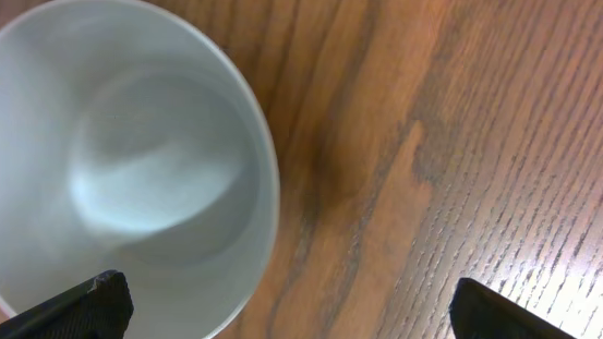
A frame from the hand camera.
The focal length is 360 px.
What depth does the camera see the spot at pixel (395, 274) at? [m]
0.15 m
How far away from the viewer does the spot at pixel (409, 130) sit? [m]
0.14 m
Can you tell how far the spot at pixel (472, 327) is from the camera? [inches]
3 in
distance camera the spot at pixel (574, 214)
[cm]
13 cm
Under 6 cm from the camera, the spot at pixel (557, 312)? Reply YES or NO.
NO
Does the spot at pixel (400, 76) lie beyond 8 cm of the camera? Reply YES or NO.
YES
